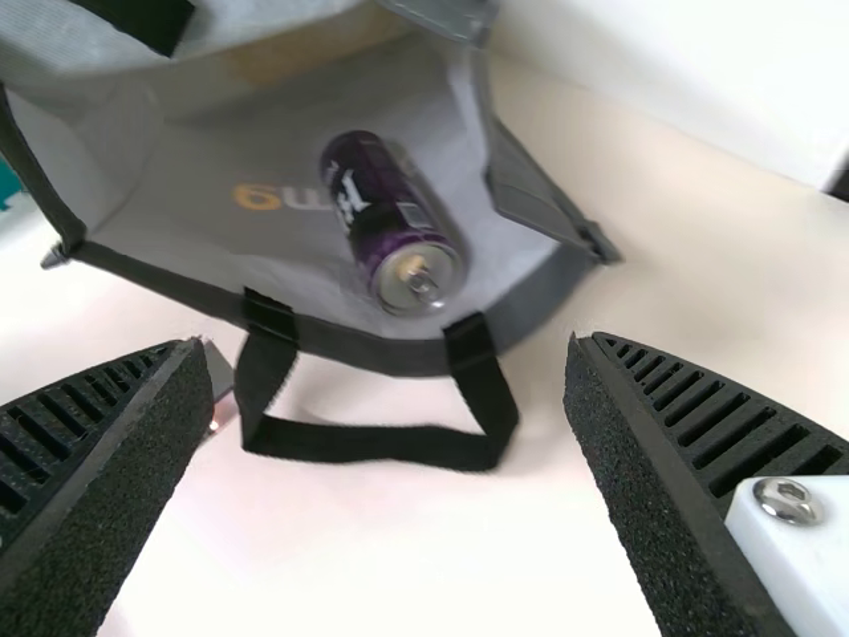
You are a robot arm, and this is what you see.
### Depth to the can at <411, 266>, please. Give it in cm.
Roughly 29.1 cm.

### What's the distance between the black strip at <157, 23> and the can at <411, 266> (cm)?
Roughly 15.8 cm.

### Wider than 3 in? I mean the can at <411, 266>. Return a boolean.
False

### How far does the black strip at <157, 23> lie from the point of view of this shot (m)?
Roughly 0.191 m.

